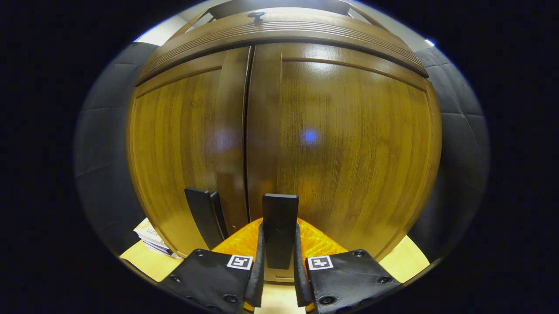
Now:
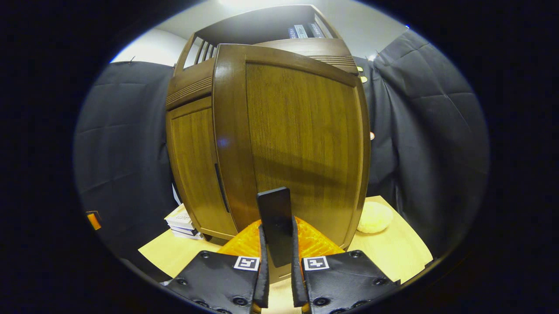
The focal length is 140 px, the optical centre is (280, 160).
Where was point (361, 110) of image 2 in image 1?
moved
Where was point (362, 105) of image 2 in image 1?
moved
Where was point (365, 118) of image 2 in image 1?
moved
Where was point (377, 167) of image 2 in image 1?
hidden
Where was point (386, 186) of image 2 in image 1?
hidden
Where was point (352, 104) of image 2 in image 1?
moved
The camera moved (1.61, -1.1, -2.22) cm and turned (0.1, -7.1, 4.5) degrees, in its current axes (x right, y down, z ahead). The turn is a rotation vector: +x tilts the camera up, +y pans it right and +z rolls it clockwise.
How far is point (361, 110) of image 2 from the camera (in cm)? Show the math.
Same point in image 1: it moved, so can't triangulate
Depth by eye: about 16.1 cm
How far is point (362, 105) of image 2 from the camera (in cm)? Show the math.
Same point in image 1: it moved, so can't triangulate
Depth by eye: about 16.1 cm
